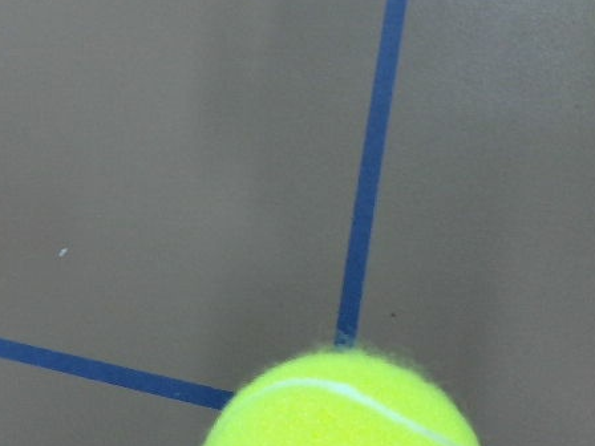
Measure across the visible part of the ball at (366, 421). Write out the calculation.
Physical size ≈ 6.3 cm
Edge pixels: (215, 421), (466, 421)
Apparent size = 466 - 215 = 251 px
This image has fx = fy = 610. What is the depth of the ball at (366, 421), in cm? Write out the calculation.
Depth = focal length × physical size / apparent size = 610 × 6.3 / 251 = 15.3 cm
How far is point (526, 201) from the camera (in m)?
0.289
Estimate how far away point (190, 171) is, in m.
0.321
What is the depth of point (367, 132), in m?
0.306
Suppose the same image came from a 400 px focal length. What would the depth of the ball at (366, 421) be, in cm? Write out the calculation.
Depth = focal length × physical size / apparent size = 400 × 6.3 / 251 = 10.0 cm
